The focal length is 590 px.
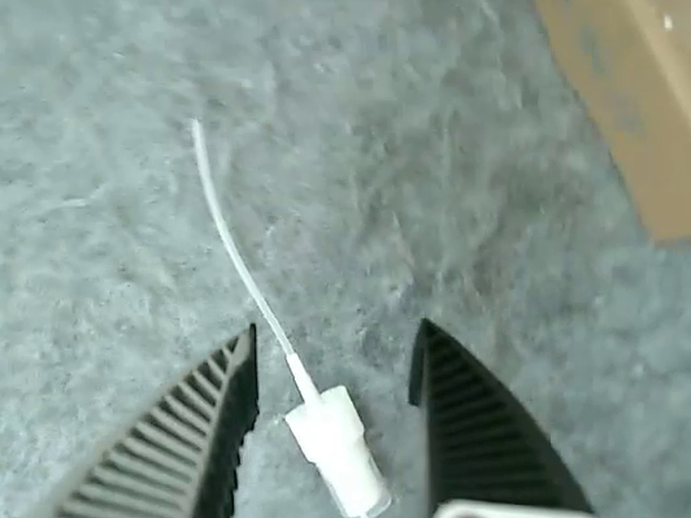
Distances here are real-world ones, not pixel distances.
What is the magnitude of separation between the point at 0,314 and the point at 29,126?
6.4cm

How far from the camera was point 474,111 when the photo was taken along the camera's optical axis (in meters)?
0.194

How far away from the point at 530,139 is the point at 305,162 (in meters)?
0.072

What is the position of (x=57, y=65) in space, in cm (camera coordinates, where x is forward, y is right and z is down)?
(19.5, -9.6, -6.5)

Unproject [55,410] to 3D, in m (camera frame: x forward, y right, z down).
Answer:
(0.191, -0.097, 0.051)

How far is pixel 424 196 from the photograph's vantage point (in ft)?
0.629

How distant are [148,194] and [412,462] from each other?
0.123m

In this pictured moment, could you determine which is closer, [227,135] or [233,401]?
[233,401]

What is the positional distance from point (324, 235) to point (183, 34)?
0.269 ft

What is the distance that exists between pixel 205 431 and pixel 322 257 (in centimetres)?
10.2

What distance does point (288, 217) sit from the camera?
19.2 centimetres

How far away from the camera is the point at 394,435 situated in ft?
0.626

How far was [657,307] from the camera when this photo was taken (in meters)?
0.192

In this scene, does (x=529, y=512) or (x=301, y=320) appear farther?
(x=301, y=320)

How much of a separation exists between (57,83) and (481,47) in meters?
0.140

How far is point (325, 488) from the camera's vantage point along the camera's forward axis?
0.191m

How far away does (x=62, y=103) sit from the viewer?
0.196 m

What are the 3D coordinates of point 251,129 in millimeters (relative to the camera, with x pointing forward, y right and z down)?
(194, -31, -43)

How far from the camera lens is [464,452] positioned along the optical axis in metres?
0.091

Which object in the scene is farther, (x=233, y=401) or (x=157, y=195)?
(x=157, y=195)

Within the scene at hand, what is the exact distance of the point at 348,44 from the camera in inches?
7.68
